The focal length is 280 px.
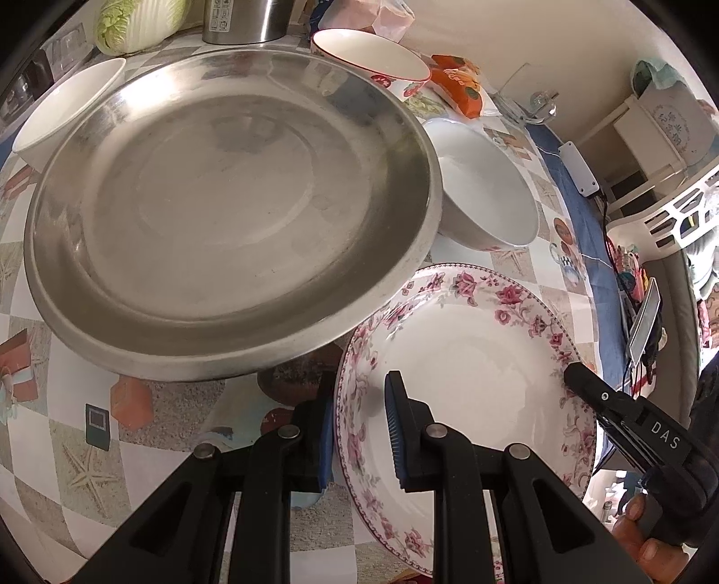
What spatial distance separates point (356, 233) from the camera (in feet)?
0.449

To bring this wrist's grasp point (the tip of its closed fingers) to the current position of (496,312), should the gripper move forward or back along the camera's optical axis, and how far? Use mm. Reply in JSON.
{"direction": "forward", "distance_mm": 39}

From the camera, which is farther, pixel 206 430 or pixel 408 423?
pixel 206 430

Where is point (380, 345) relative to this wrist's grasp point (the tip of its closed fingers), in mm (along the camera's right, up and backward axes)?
(11, 17, -6)

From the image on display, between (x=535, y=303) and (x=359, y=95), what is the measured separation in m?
0.189

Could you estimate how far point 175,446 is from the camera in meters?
0.107

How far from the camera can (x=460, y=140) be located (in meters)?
0.182

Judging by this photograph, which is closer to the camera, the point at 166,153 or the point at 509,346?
the point at 166,153

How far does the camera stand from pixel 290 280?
0.122 metres

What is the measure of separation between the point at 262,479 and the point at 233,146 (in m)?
0.168

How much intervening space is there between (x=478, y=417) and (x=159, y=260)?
19.4 centimetres

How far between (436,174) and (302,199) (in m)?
0.071

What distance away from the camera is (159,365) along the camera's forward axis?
64 mm

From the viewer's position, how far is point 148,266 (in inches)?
3.98

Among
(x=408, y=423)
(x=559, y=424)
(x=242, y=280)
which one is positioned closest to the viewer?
(x=408, y=423)

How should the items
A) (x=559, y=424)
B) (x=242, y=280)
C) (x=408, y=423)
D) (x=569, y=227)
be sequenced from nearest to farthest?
(x=408, y=423), (x=242, y=280), (x=559, y=424), (x=569, y=227)

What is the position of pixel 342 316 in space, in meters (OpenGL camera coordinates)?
(-0.005, -0.003, -0.089)

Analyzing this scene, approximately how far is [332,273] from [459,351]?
0.295ft

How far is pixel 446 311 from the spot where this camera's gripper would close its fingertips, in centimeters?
7.1

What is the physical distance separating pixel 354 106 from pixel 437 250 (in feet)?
0.401

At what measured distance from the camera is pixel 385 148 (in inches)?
5.89

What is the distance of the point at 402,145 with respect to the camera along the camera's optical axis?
142 millimetres

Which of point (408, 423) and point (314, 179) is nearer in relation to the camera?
point (408, 423)

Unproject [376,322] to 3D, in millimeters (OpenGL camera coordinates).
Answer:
(8, -7, -131)

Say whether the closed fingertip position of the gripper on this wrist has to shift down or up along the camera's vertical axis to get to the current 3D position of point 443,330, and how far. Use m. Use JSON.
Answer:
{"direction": "up", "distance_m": 0.022}

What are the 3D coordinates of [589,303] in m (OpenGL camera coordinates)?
(0.307, 0.007, -0.271)

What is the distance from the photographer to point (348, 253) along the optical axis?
0.131 m
